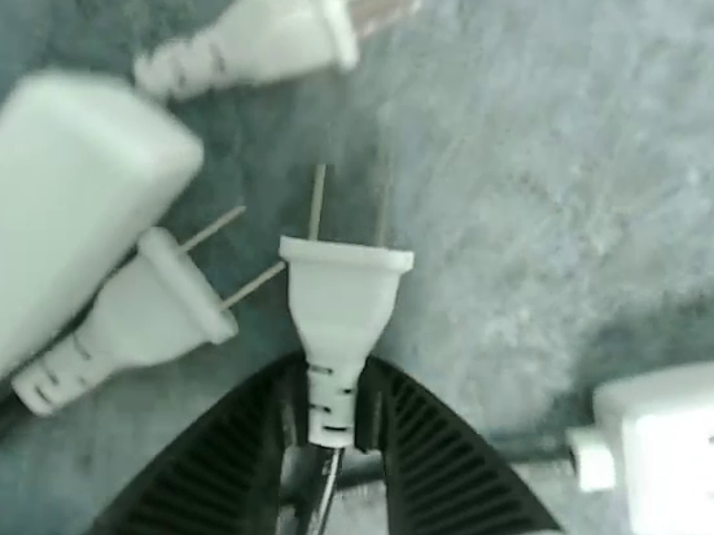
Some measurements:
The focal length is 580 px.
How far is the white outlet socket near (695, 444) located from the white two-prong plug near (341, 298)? In the real scene, the white outlet socket near (695, 444) and the white two-prong plug near (341, 298) are separated by 7.4 cm, point to point.
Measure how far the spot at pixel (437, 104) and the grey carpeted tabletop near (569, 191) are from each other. A string stretched from the spot at pixel (437, 104) to the grey carpeted tabletop near (569, 191) would measure 3.2 cm.
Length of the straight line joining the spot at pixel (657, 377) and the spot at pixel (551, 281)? The distance of the spot at pixel (657, 377) from the spot at pixel (551, 281) is about 3.0 cm.
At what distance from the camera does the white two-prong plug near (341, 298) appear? The distance from the camera to the white two-prong plug near (341, 298) is 11.1 cm.
